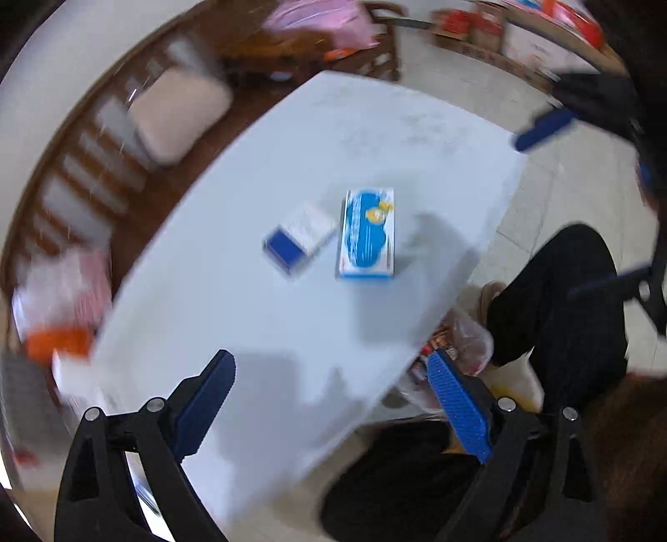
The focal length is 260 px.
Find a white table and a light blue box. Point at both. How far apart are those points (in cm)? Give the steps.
White table: at (292, 317), depth: about 29.1 cm
Light blue box: at (368, 234), depth: about 27.5 cm
Offset in the image plane: about 12.6 cm
Depth offset = 29.1 - 27.5 = 1.6 cm
Distance = sqrt(offset in the image plane^2 + depth offset^2) = sqrt(12.6^2 + 1.6^2) = 12.7 cm
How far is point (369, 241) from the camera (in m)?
0.273
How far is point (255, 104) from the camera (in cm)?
84.9
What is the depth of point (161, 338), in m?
0.332
